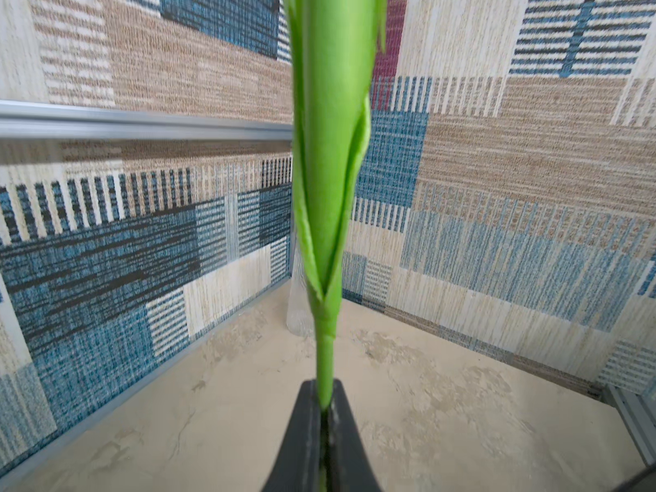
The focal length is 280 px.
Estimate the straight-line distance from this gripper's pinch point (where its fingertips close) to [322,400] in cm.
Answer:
1.6

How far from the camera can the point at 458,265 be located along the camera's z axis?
0.631m

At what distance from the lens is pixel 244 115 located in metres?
0.537

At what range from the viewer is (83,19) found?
0.294 m

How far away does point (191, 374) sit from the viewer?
18.64 inches

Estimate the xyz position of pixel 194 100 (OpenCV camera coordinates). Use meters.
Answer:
(-0.219, -0.222, 0.438)

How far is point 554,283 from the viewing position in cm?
55.4

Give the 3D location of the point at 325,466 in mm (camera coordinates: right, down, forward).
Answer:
(-1, 47, 64)

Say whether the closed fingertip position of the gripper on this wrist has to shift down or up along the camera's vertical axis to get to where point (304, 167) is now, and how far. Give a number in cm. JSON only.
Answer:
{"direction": "up", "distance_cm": 6.5}

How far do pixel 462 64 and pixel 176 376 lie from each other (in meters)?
0.734

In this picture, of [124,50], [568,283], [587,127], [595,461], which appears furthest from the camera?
[568,283]

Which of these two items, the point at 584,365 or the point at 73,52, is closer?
the point at 73,52

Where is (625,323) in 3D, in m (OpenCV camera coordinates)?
(0.542, 0.132, 0.522)

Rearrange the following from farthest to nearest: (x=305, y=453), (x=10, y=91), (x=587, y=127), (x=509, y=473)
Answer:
(x=587, y=127)
(x=509, y=473)
(x=10, y=91)
(x=305, y=453)

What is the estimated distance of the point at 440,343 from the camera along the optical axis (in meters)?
0.615

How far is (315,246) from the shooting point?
0.221 ft

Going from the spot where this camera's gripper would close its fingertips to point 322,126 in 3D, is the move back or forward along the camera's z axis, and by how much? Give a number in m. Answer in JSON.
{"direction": "back", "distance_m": 0.039}

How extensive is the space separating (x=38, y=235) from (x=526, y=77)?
75.4 cm

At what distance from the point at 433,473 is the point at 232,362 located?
352 millimetres

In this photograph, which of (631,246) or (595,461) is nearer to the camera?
(595,461)

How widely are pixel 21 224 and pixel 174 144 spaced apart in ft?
0.688

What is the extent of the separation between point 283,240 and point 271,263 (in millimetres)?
70

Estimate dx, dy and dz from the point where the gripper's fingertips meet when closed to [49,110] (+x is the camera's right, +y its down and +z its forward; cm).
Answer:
(-26.9, -17.2, 16.2)

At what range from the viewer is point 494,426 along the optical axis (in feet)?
1.492

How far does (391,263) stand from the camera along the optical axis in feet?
2.328

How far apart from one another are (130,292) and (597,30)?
0.820m

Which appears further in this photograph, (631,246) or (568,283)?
(568,283)
